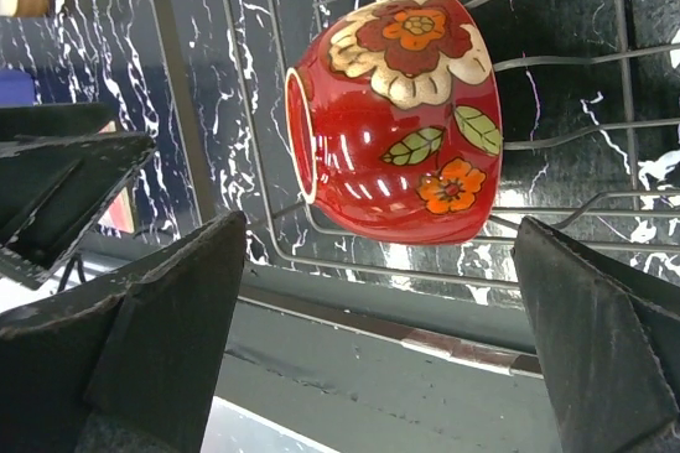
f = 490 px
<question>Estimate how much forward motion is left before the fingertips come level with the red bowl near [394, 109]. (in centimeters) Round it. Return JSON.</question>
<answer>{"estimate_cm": 4}</answer>
